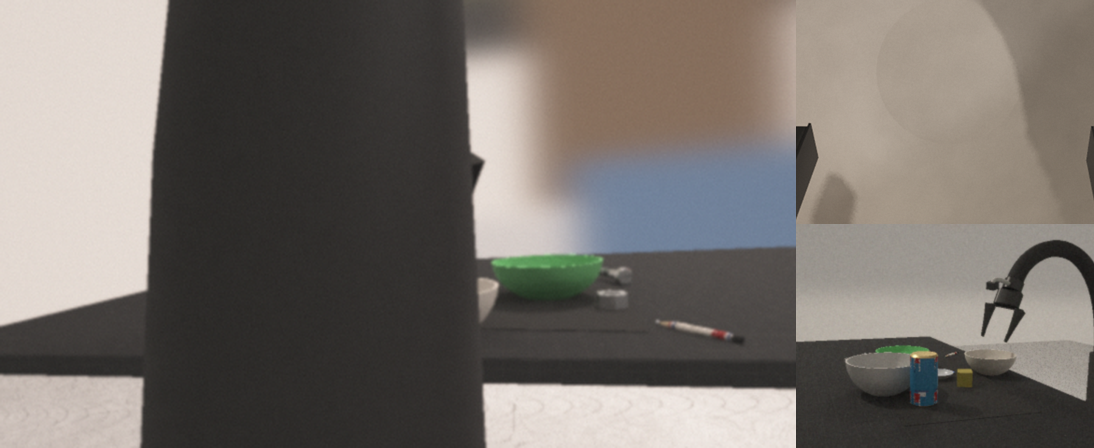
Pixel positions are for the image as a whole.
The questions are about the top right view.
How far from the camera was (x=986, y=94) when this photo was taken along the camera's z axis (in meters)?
0.271

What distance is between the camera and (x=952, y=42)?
0.870 ft

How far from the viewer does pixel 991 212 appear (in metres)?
0.263

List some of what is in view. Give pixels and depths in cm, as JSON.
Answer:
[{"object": "bowl", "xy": [948, 83], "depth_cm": 26.9}]

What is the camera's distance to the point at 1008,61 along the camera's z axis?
268 mm

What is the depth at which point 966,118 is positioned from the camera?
273 mm

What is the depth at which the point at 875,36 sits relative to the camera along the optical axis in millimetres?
262

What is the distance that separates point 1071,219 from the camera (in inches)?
9.62
